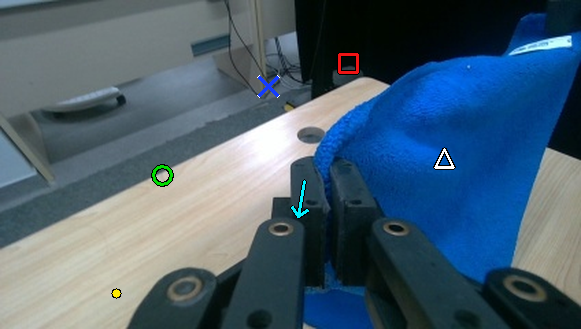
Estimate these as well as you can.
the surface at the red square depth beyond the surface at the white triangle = 155 cm.
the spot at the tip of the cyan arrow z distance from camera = 8 cm.
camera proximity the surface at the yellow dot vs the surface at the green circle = The surface at the yellow dot.
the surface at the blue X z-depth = 185 cm.
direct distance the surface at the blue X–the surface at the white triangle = 177 cm.
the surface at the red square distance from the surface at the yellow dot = 166 cm.
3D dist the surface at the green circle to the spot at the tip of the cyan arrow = 42 cm.
